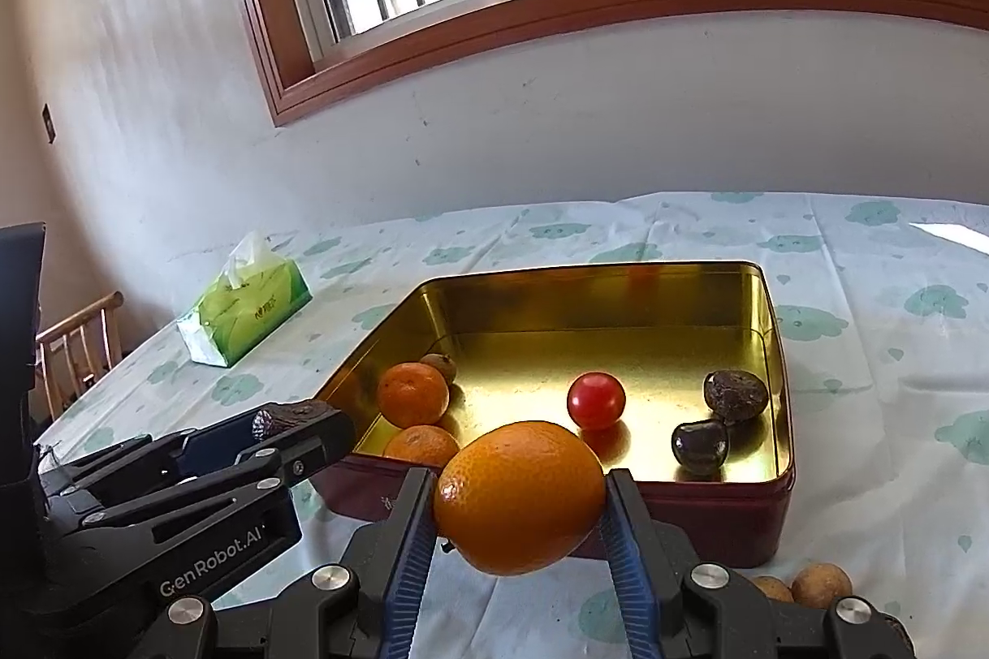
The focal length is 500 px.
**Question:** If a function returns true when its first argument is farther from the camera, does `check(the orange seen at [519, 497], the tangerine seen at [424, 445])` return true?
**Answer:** no

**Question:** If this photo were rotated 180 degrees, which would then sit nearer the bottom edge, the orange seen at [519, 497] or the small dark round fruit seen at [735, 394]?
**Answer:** the small dark round fruit

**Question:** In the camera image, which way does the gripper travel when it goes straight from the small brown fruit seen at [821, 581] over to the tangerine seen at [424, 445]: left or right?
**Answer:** left

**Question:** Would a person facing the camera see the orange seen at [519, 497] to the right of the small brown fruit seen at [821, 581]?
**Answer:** yes

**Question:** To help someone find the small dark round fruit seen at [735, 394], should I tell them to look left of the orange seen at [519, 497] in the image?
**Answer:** no

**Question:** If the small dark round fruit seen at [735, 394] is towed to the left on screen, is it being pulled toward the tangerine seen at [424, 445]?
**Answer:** yes

